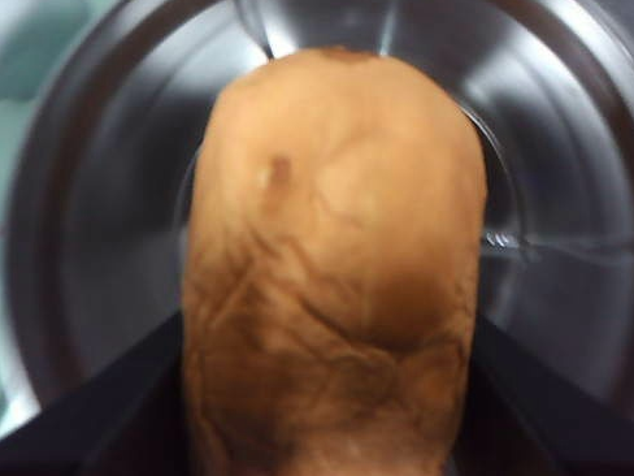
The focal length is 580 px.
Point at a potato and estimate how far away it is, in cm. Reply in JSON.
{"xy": [335, 288], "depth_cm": 7.4}
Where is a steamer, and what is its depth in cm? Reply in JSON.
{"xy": [569, 117], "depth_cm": 13.3}
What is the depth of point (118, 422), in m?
0.075
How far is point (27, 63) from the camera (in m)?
0.164
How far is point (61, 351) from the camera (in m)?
0.130
